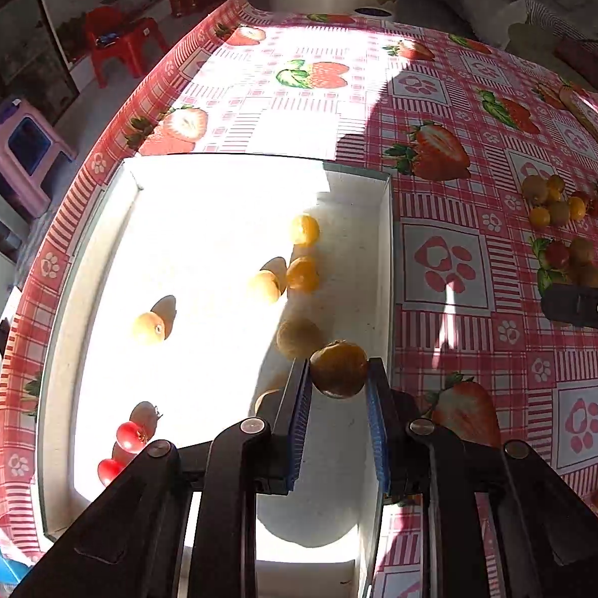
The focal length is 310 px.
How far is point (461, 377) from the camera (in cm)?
18.2
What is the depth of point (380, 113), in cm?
27.7
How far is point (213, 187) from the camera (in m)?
0.215
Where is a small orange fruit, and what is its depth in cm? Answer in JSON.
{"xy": [339, 368], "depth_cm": 11.5}
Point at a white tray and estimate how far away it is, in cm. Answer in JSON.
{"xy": [384, 225], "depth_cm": 19.5}
